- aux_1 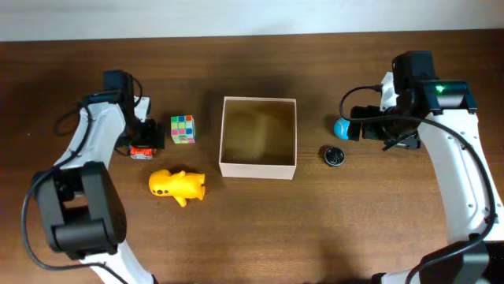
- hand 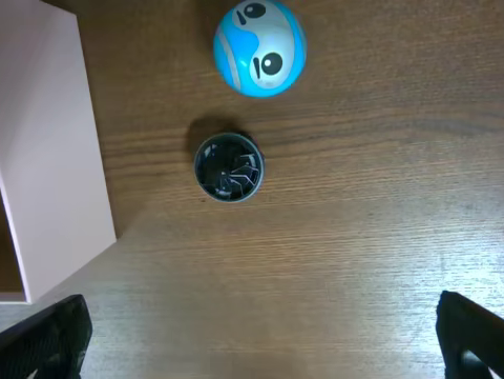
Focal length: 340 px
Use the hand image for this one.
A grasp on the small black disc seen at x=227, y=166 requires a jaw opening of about 2.1 inches.
